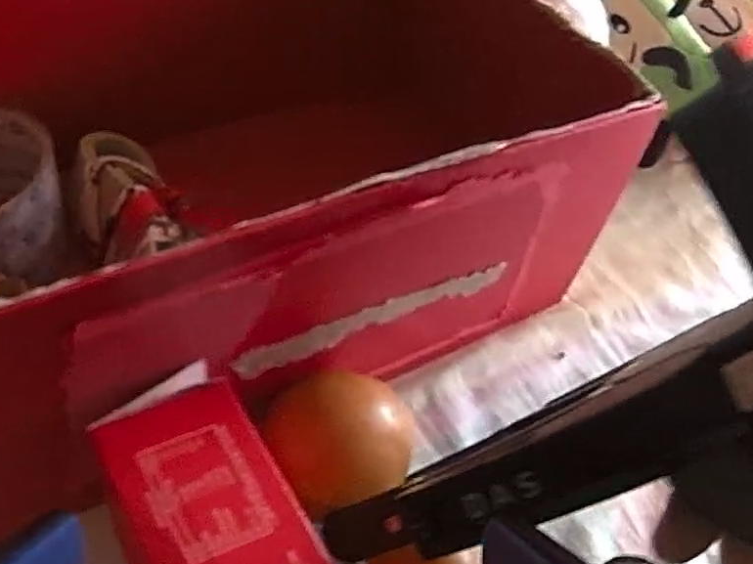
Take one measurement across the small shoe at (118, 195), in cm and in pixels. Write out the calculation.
Physical size ≈ 4.2 cm
Edge pixels: (76, 215), (159, 177)
Apparent size = √((159 - 76)² + (215 - 177)²) = 91 px
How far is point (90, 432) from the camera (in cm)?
20.7
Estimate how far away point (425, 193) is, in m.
0.216
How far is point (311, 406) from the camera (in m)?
0.249
